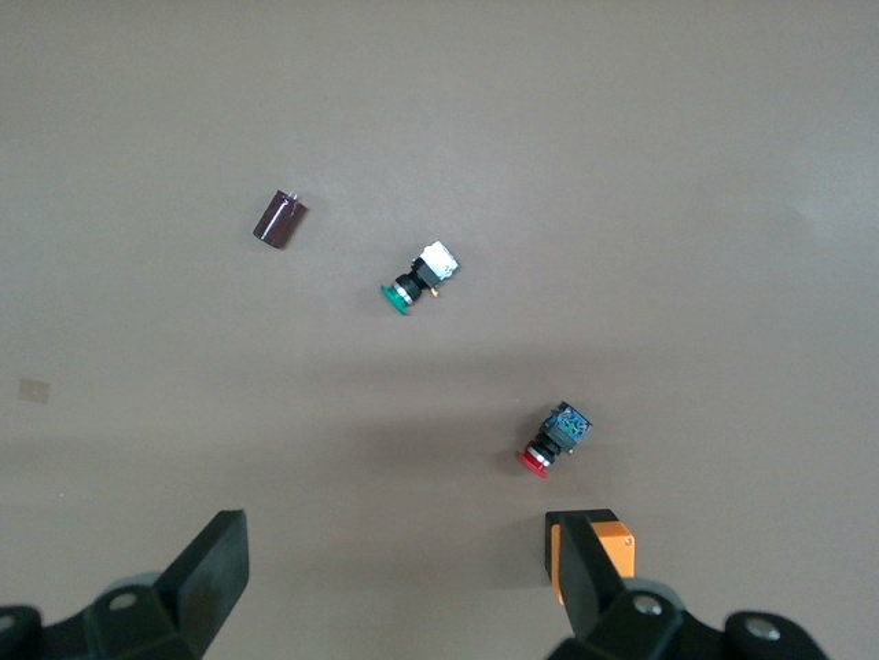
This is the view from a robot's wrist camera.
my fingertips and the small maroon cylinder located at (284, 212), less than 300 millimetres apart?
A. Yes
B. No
B. No

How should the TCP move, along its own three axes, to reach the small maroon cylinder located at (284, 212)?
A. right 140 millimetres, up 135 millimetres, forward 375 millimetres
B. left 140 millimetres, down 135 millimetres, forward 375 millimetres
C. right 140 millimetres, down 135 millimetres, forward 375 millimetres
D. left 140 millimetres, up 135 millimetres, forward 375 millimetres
D. left 140 millimetres, up 135 millimetres, forward 375 millimetres

